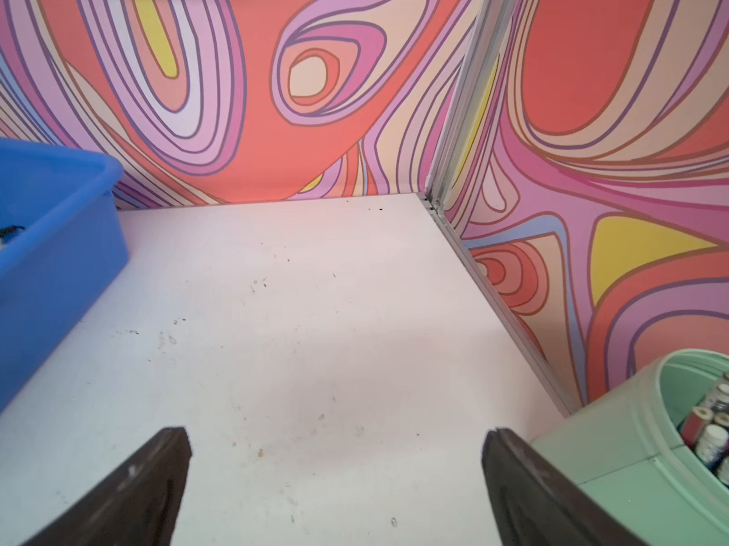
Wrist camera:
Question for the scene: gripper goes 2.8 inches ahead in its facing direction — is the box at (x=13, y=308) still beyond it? Yes
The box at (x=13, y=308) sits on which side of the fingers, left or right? Left
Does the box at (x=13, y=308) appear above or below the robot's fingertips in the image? Above
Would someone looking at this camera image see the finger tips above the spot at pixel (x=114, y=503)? Yes
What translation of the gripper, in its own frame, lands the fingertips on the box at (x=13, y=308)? 11.5 inches to the left / 2.3 inches down / 6.4 inches forward
